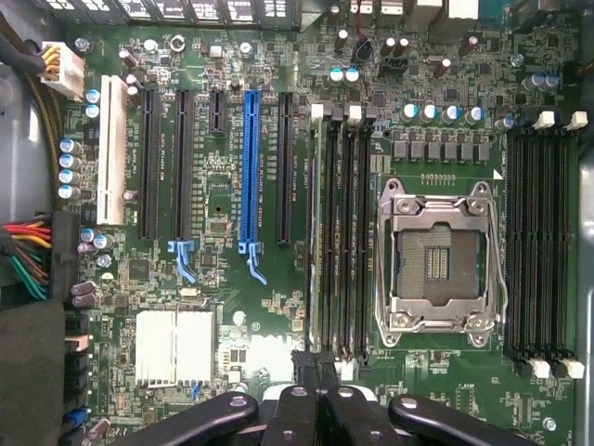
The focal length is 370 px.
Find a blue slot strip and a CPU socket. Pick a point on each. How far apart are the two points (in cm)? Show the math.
Blue slot strip: pixel (251, 167), depth ≈ 22.0 cm
CPU socket: pixel (440, 283), depth ≈ 22.6 cm
Gap in the image plane ≈ 13.6 cm
Depth gap = 22.6 − 22.0 = 0.6 cm
Distance = √(gap in the image plane² + depth gap²) = √(13.6² + 0.6²) = 13.6 cm
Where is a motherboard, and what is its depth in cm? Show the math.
Pixel: (303, 239)
Edges: (82, 221), (574, 223)
Apparent span = √((574 − 82)² + (223 − 221)²) = 492 px
Physical span ≈ 30.8 cm
Distance from the camera = focal length × physical span ÷ apparent span = 370 × 30.8 ÷ 492 = 23.2 cm
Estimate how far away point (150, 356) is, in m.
0.21
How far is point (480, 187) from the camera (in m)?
0.23
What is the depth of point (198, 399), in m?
0.22
